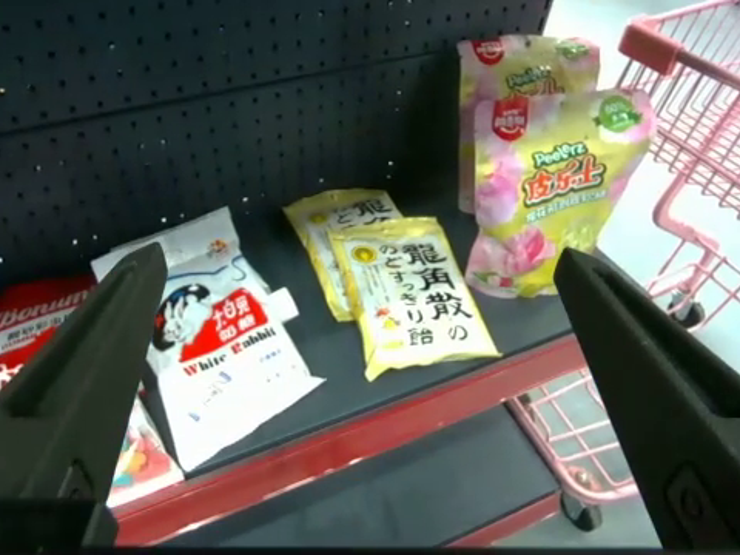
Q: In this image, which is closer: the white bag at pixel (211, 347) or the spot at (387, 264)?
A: the white bag at pixel (211, 347)
